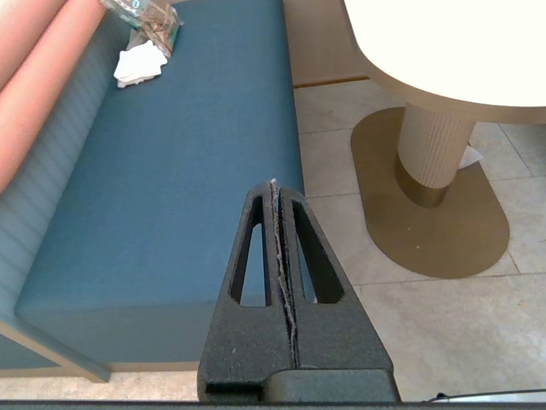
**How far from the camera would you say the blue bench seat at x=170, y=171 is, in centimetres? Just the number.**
74.4

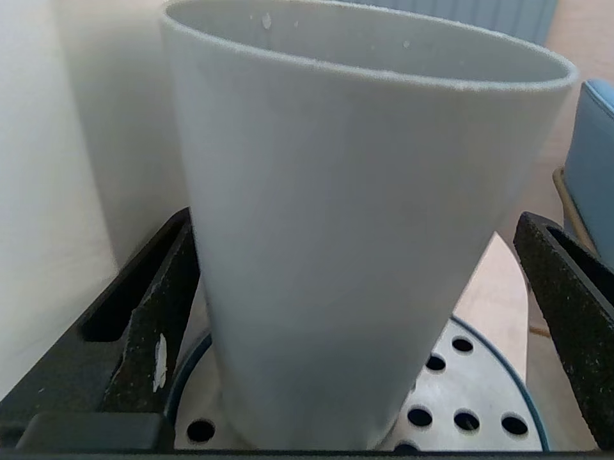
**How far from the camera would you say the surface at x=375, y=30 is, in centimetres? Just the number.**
11.3

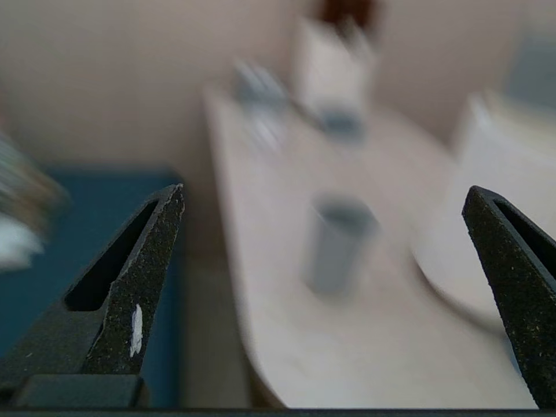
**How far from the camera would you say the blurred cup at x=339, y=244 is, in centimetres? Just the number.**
43.1

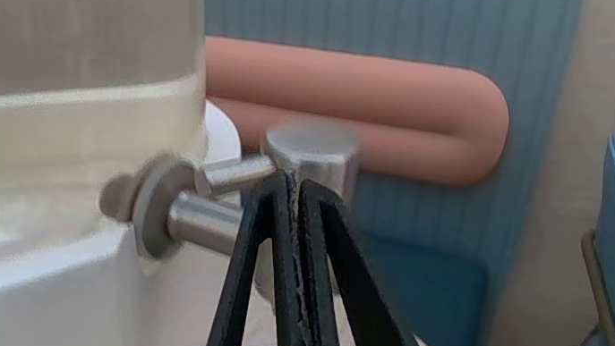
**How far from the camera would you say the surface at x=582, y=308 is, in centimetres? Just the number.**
124.1

